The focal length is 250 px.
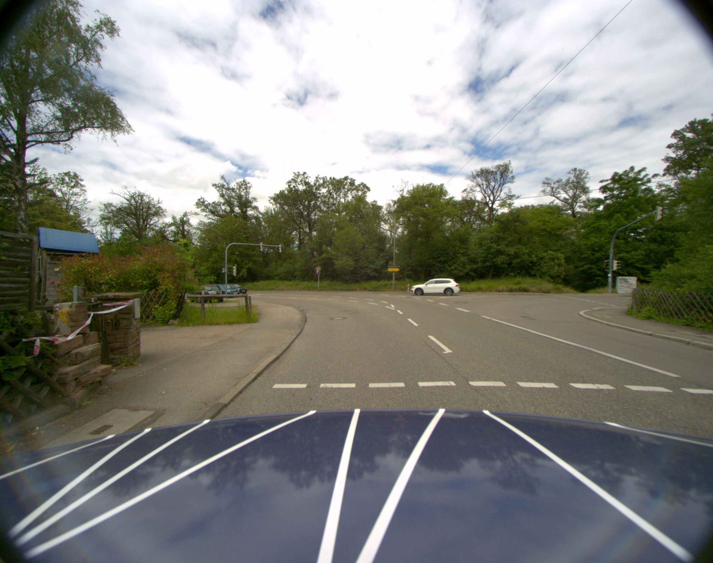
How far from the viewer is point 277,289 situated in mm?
39297

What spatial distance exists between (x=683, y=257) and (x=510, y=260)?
19.1 m

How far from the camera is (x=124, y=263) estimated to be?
7391 millimetres

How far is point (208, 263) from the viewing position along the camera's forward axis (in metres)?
44.0

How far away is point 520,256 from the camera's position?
93.4ft

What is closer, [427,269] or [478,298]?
[478,298]

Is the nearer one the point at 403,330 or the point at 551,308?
the point at 403,330

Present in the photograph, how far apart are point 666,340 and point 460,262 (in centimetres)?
2515

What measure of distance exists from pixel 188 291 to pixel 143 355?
11.6ft

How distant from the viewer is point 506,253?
2781 centimetres

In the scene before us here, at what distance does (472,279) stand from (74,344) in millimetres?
34209

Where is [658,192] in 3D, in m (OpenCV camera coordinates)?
(32.81, -9.97, 27.30)

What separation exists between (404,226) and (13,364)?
3286cm

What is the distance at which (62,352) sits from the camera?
3.03 meters

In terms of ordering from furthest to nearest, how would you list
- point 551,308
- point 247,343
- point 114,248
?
point 551,308
point 114,248
point 247,343

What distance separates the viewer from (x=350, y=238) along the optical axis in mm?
35145

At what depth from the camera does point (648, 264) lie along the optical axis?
24485mm

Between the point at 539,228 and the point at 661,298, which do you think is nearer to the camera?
the point at 661,298

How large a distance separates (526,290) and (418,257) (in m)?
12.3

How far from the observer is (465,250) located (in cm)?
3197

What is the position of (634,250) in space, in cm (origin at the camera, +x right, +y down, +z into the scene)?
(2792, -337, 2527)

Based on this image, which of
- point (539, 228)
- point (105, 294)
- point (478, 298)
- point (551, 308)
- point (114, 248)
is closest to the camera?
point (105, 294)

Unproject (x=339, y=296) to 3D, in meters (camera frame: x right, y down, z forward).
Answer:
(-1.96, 1.30, 26.81)
